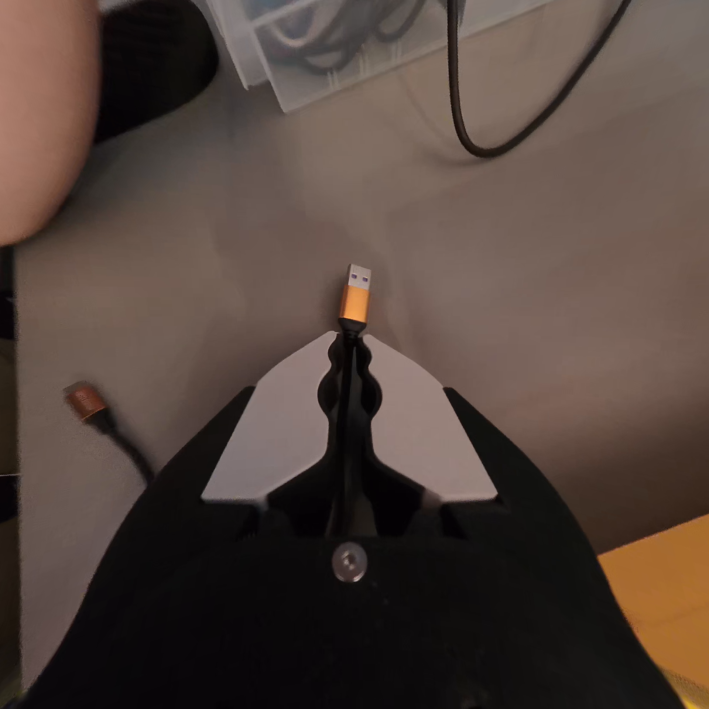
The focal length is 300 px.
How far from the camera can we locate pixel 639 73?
7.07 inches

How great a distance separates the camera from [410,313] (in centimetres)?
15.8

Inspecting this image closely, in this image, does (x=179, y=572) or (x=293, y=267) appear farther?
(x=293, y=267)

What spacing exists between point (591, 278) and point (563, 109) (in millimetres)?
115

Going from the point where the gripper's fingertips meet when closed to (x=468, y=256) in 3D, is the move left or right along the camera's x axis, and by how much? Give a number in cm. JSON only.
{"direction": "right", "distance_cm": 6.4}

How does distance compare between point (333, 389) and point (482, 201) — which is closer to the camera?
point (333, 389)

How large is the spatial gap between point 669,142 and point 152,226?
314 millimetres

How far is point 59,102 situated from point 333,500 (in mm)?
236

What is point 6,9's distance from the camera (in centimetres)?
11.6

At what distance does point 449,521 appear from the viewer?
61mm

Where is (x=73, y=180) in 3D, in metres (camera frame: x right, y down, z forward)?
(-0.176, -0.108, 0.186)

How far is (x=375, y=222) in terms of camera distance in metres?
0.177

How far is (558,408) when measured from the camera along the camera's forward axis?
0.441 feet

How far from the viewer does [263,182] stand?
0.651 feet

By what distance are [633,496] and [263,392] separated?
152 millimetres

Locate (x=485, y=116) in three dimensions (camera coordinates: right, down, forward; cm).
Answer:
(8.2, -15.0, 18.7)

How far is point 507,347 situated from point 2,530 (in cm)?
34.9

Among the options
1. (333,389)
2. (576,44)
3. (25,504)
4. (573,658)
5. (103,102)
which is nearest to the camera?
(573,658)

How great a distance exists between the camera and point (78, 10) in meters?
0.129

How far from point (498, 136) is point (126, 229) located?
0.250 m

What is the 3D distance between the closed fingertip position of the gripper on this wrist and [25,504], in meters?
0.193

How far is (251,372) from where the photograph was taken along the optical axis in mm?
161

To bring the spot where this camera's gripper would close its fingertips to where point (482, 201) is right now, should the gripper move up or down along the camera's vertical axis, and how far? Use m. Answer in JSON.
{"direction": "up", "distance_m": 0.081}

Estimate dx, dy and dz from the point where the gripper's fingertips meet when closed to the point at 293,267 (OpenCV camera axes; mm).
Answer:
(-35, -45, 31)

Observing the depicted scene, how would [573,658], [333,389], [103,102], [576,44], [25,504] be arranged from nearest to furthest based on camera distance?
[573,658] < [333,389] < [25,504] < [576,44] < [103,102]

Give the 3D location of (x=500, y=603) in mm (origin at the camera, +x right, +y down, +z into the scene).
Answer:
(22, 38, 45)

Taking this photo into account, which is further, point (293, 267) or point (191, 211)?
point (191, 211)
